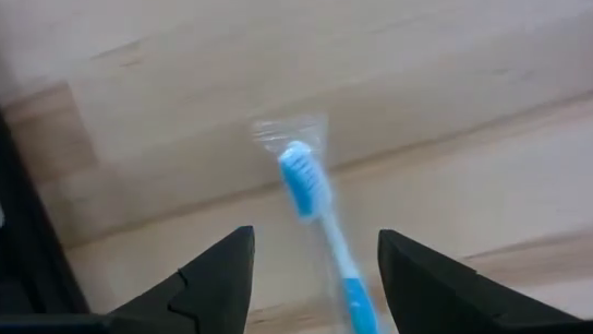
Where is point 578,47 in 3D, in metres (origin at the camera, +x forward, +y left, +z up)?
(0.142, -0.110, 0.046)

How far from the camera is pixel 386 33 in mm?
143

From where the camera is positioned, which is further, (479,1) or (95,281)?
(95,281)

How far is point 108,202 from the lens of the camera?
15.6 centimetres

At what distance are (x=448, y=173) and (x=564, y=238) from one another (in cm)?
5.9

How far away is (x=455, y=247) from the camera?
15.6 centimetres

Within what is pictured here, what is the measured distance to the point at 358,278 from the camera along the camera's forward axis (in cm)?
15.9

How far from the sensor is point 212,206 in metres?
0.156

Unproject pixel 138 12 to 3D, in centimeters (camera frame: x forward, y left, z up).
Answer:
(14.3, 6.4, 6.3)

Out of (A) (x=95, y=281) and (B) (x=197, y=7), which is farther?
(A) (x=95, y=281)

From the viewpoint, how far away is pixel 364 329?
16.1 centimetres

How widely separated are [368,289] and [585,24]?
13.7 cm

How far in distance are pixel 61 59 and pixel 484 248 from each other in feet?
0.656

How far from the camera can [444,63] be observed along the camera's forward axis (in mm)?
144

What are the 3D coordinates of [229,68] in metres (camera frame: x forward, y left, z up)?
(0.146, 0.028, 0.040)

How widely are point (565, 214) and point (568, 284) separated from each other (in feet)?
0.108

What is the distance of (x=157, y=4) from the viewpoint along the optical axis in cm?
14.2

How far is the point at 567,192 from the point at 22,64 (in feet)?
0.781

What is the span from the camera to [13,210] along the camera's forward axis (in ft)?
0.475

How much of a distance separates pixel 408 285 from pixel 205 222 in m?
0.099
